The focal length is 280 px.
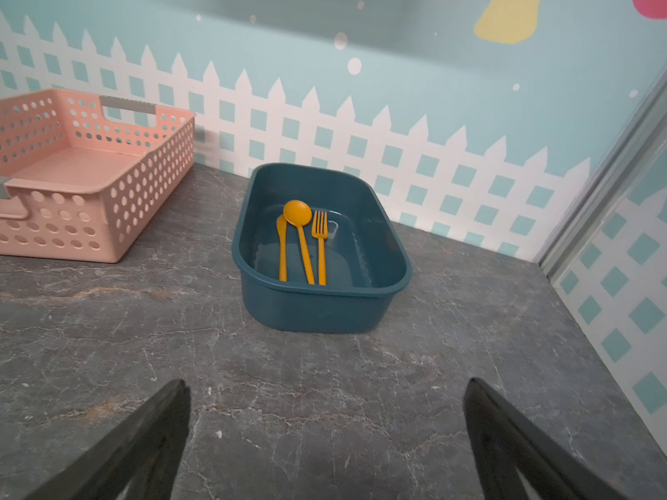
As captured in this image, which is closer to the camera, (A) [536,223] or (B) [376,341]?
(B) [376,341]

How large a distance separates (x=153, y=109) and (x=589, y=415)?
0.651 metres

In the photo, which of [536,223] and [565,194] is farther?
[536,223]

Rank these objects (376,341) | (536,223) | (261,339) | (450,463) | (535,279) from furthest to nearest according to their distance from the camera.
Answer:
(536,223) → (535,279) → (376,341) → (261,339) → (450,463)

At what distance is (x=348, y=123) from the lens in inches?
18.13

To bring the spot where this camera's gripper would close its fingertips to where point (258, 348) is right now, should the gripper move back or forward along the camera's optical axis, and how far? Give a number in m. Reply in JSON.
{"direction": "forward", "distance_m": 0.144}

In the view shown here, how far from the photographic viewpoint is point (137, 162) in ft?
0.928

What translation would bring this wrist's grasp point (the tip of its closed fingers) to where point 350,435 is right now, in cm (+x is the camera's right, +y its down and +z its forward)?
(1.5, 7.6, 10.8)

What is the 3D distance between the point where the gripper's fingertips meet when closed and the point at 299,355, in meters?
0.154

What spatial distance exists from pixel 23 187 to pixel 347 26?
16.31 inches

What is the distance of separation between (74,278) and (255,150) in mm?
341

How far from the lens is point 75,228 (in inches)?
9.70

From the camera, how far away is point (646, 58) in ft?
1.160

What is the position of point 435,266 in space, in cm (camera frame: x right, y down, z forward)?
(14.2, 2.0, 39.9)

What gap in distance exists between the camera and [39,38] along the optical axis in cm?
48.8

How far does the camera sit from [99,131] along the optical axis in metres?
0.428

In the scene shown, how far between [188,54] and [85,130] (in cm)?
20.0

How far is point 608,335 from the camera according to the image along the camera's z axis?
1.241 ft

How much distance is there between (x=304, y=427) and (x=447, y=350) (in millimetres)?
158

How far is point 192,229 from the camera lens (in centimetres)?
34.4

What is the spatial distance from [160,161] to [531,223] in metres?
0.566

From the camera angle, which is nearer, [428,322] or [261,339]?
[261,339]

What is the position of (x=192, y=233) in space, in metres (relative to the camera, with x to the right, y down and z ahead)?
(-0.173, -0.019, 0.339)

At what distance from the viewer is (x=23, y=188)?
0.704 ft

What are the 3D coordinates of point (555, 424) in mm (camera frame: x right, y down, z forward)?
(187, 138, 248)

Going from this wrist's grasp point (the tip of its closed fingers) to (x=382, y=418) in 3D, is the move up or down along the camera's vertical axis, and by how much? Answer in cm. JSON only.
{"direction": "down", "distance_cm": 7.3}

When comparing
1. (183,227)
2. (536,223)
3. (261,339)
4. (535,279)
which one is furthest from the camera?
(536,223)
